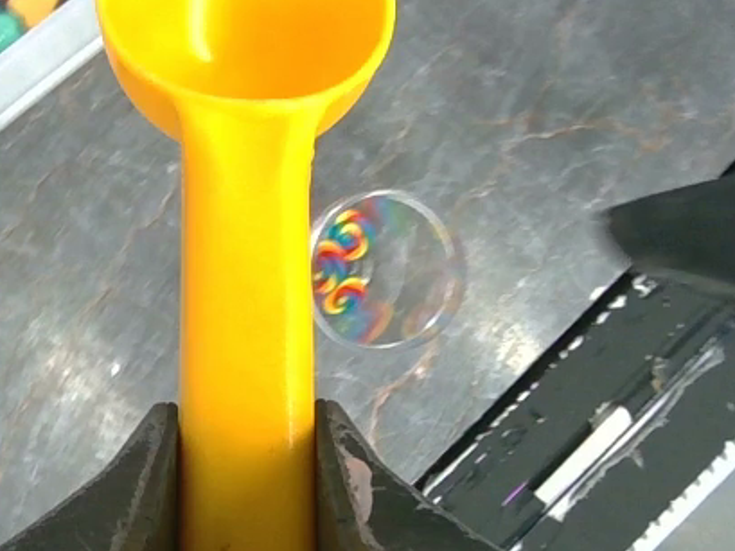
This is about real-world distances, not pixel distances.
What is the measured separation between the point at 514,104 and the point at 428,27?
61 millimetres

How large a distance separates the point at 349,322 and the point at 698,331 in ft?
0.665

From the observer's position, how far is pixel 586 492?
0.454 m

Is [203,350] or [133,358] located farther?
[133,358]

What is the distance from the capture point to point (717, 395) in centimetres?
47.1

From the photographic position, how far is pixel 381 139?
0.411m

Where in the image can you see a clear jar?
(387, 266)

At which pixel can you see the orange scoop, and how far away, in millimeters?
[248, 207], 126 millimeters

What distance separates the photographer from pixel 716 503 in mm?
478

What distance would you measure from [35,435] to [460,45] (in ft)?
0.974

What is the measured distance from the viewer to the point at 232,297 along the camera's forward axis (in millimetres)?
122

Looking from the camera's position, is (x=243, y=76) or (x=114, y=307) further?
(x=114, y=307)

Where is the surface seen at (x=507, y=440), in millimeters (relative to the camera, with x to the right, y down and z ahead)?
(76, 92, 441)

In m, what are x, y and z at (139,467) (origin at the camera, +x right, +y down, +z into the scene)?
(-0.031, 0.026, 0.101)

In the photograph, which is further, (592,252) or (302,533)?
(592,252)

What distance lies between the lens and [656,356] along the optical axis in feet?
1.512

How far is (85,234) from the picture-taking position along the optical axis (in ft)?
1.221

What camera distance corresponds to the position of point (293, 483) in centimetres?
11.7

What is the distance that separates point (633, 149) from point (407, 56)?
13.7 cm
